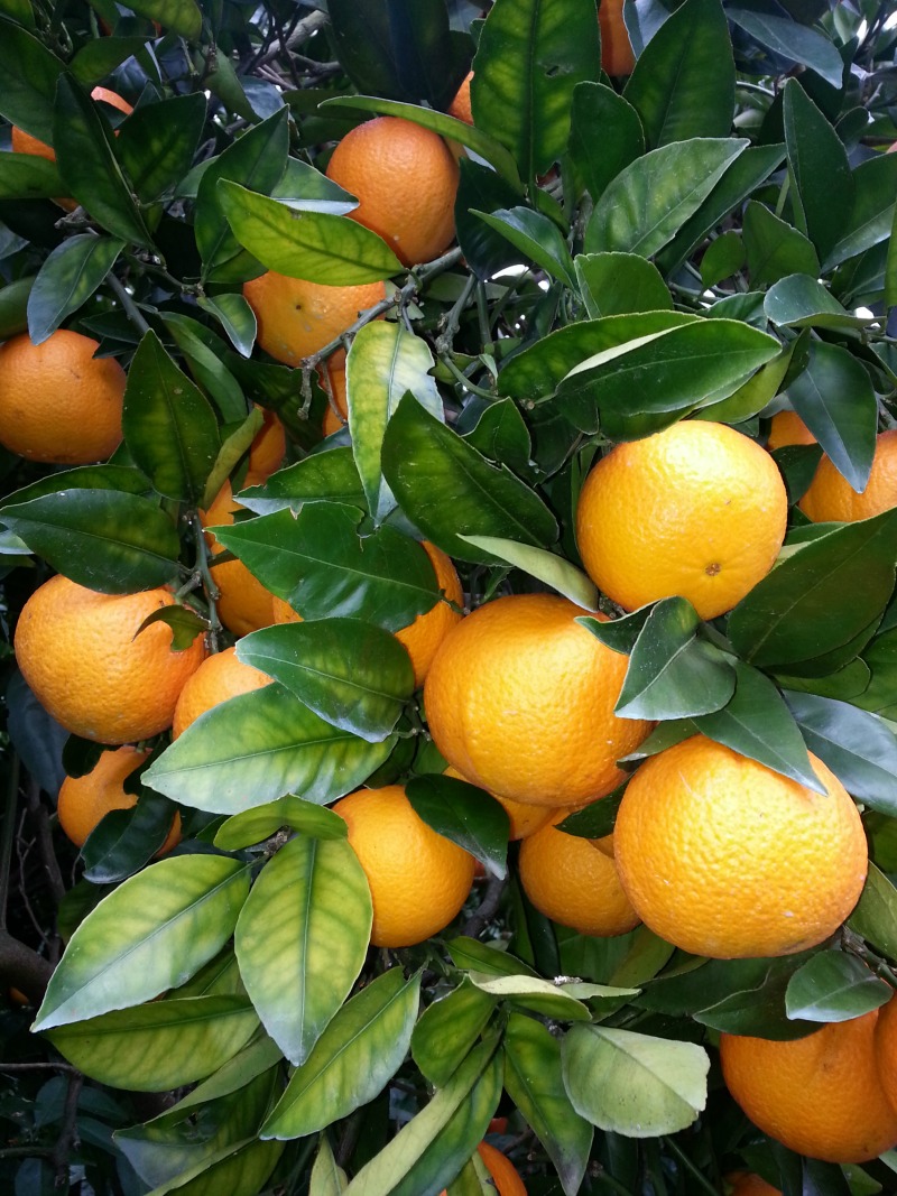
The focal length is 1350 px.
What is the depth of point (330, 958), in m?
0.457
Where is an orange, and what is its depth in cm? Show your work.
Position in the image: (738, 853)
Endpoints: (619, 817), (860, 889)
Size in the image = sqrt((860 - 619)^2 + (889 - 817)^2) = 252 px
Physical size: about 7.8 cm
Depth = focal length * physical size / size in the image = 1350 * 7.8 / 252 = 41.8 cm
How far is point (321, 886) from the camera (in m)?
0.478
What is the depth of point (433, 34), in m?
0.579
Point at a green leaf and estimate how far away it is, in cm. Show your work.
Position in the image: (264, 754)
Endpoints: (144, 773), (392, 745)
Size in the image = sqrt((392 - 144)^2 + (773 - 745)^2) = 250 px
Physical size: about 8.5 cm
Depth = focal length * physical size / size in the image = 1350 * 8.5 / 250 = 45.9 cm
